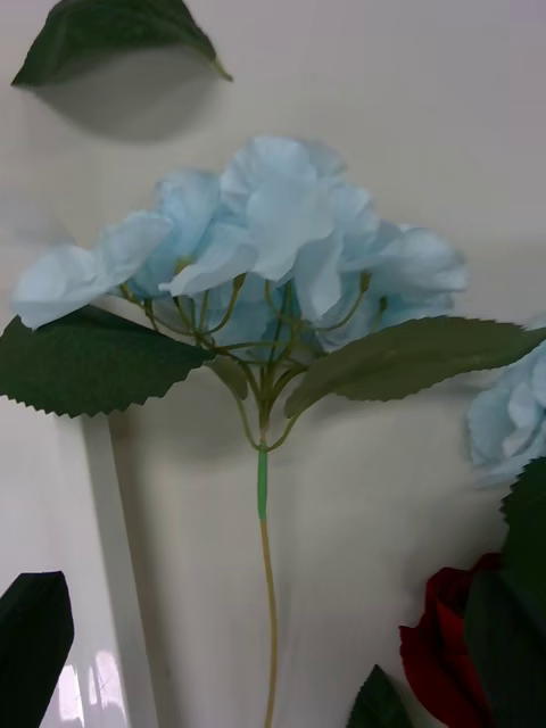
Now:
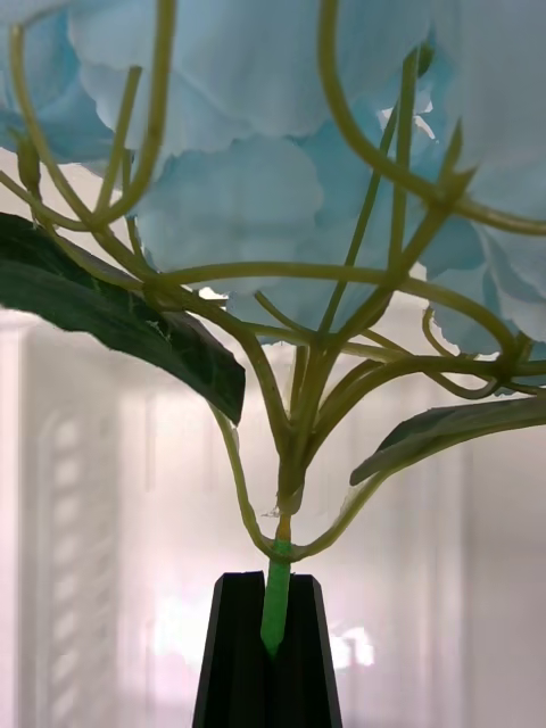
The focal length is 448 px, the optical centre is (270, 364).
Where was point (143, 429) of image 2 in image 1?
out of view
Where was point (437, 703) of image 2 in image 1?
out of view
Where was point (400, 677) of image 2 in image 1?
out of view
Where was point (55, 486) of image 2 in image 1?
out of view
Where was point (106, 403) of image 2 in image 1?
out of view
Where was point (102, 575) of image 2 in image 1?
out of view
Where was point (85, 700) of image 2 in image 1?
out of view
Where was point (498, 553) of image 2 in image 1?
[201, 550]
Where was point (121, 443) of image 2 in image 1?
out of view
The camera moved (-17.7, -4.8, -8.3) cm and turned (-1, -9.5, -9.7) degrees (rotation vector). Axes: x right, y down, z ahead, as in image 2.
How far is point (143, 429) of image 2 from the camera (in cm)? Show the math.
In image 1: out of view, so can't triangulate
Estimated depth ~ 35.2 cm
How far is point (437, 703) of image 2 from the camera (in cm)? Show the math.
In image 1: out of view, so can't triangulate
Estimated depth ~ 31.9 cm
